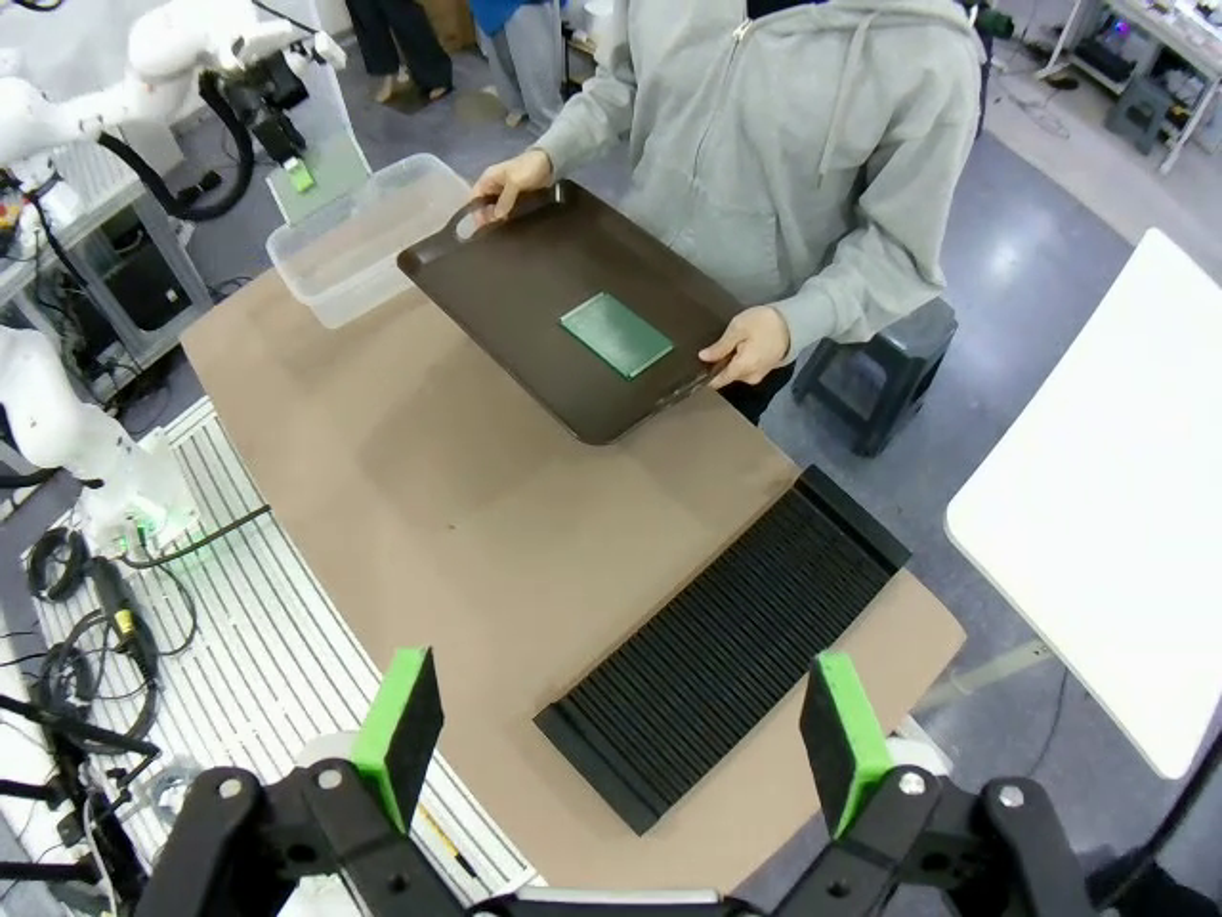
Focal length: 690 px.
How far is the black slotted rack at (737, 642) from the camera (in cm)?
83.6
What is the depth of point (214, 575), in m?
0.976
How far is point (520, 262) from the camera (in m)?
0.864
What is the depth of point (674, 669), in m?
0.776
